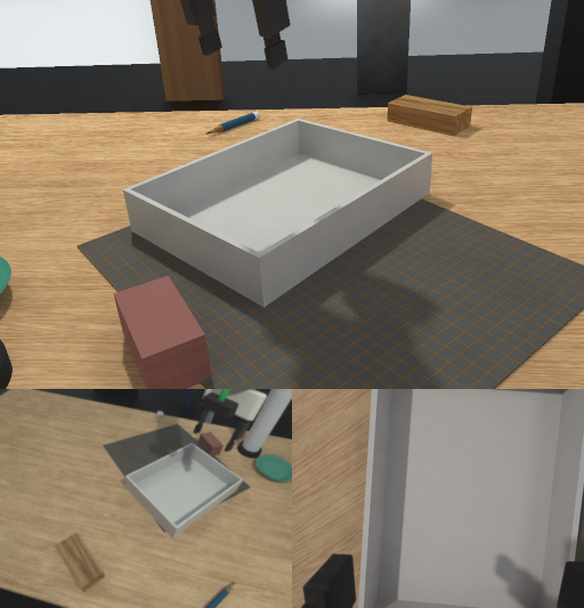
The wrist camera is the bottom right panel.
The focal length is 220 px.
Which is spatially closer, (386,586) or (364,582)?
(364,582)

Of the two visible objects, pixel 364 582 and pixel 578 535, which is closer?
pixel 364 582

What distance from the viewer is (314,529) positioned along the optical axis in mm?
293

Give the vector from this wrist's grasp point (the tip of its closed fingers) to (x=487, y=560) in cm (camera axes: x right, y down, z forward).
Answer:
(5.6, 4.5, 18.9)

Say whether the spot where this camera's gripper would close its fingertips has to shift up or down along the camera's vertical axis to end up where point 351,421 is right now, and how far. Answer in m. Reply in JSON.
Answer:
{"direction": "up", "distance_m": 0.135}

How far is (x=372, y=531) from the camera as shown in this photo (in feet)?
0.809

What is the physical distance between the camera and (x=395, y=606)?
27.4 cm

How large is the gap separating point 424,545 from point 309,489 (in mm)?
169

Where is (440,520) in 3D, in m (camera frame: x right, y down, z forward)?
(0.003, 0.028, 0.282)

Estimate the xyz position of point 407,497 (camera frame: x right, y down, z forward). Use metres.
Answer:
(-0.039, -0.001, 0.282)

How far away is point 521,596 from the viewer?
284mm

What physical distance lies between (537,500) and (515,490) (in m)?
0.030

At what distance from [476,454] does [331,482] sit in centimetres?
19.2

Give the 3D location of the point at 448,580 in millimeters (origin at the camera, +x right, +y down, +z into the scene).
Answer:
(14, 107, 286)

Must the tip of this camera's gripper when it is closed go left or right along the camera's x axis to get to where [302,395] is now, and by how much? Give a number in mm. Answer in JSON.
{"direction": "left", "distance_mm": 183}

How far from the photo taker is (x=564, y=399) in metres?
0.264

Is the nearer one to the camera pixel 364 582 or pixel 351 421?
pixel 364 582

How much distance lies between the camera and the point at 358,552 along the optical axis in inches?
11.52

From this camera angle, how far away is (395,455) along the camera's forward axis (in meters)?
0.279

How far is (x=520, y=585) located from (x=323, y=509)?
0.276 metres

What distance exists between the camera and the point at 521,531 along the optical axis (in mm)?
280

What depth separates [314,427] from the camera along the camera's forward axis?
0.285 metres

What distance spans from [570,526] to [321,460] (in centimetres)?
30.7

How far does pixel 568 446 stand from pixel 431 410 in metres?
0.166

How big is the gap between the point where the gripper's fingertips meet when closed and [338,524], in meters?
0.242
